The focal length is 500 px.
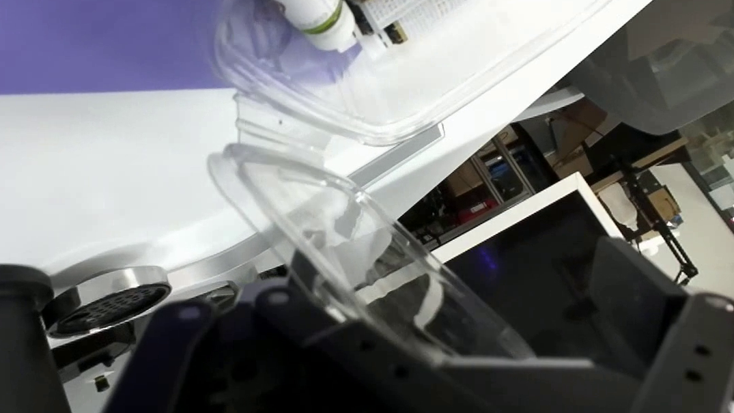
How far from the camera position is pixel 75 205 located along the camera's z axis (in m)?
0.297

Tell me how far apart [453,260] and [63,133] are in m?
0.372

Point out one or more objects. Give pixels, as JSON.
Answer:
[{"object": "lid", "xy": [351, 220]}]

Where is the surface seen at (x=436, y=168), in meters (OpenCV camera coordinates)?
(0.091, -0.049, 0.653)

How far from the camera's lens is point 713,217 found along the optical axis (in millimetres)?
3759

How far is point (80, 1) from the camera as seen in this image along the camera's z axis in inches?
6.87

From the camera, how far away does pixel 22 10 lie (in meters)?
0.167

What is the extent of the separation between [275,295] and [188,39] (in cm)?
15.0

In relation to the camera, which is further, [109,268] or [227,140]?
[109,268]

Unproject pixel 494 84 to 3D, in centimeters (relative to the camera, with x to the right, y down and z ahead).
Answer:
(12.2, -11.7, 47.7)

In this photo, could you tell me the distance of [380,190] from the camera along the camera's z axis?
599mm

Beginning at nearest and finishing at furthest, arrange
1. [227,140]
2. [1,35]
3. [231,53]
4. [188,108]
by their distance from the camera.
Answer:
[1,35] < [231,53] < [188,108] < [227,140]

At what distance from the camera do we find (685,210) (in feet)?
12.586

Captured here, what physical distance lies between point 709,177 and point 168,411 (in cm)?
445.4

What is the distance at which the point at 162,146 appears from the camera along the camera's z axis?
0.935 ft

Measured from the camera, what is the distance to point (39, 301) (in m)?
0.357

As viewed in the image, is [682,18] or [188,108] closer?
[188,108]

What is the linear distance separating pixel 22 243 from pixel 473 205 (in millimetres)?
3509
